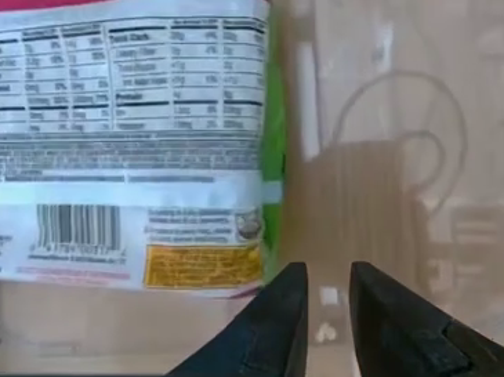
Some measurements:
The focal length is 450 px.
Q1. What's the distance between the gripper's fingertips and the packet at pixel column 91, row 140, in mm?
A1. Close to 87 millimetres.

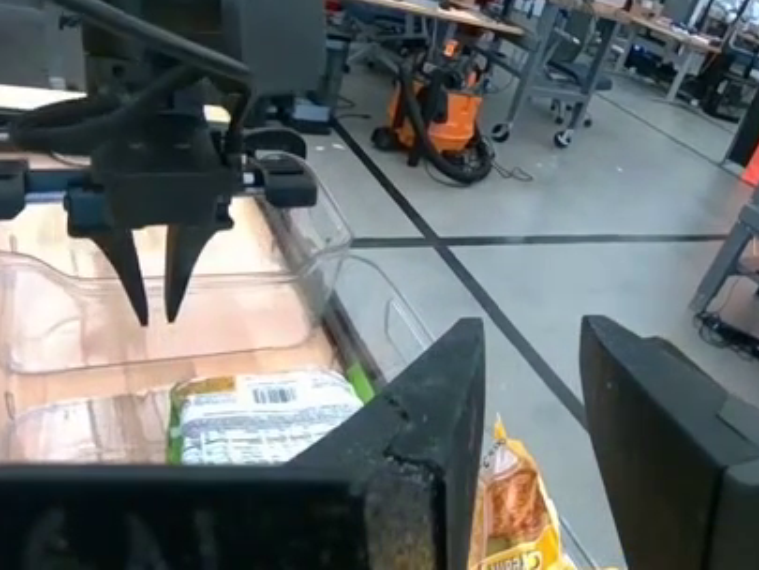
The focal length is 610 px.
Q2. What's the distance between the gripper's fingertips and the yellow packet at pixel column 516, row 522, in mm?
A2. Close to 218 millimetres.

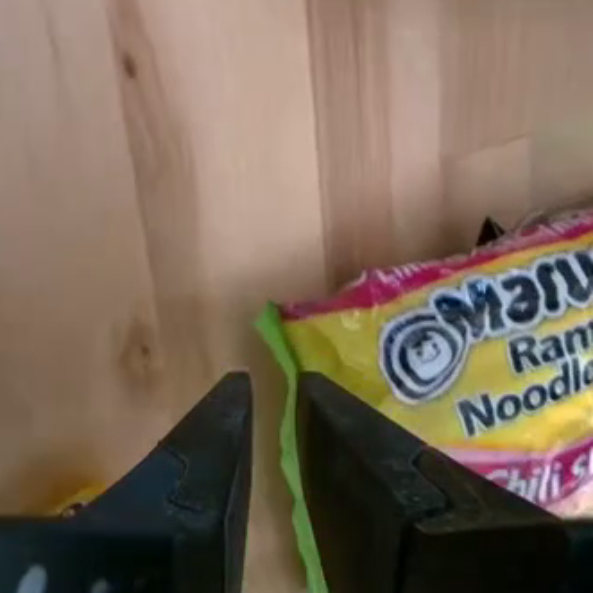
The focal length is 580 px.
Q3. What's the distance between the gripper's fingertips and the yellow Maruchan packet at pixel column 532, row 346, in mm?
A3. Close to 64 millimetres.

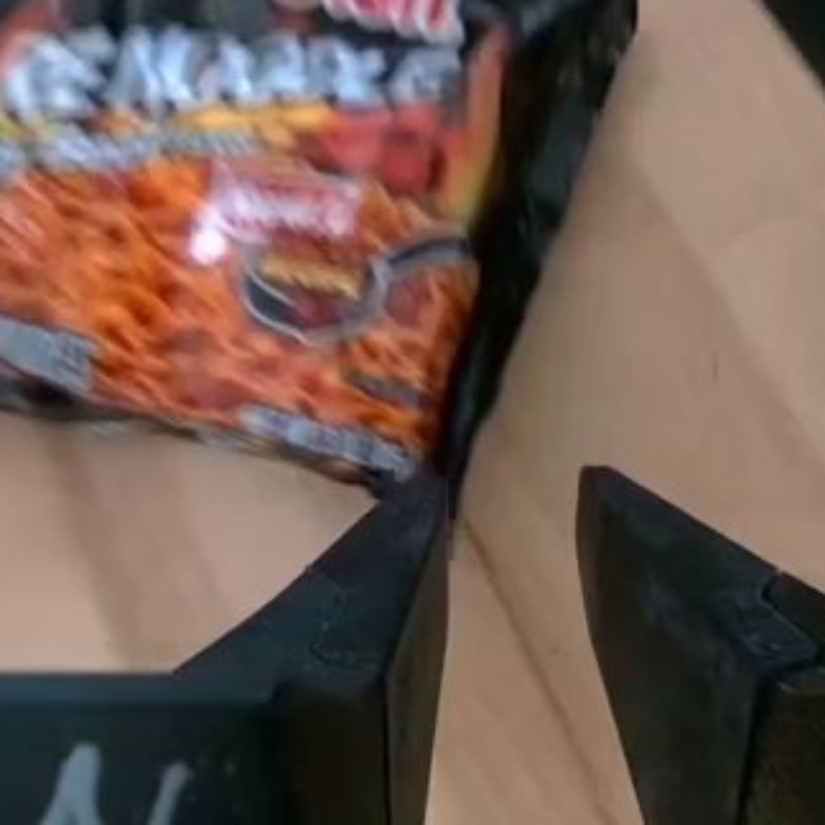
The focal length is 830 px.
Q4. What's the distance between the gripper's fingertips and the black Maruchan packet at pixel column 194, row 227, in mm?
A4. Close to 77 millimetres.

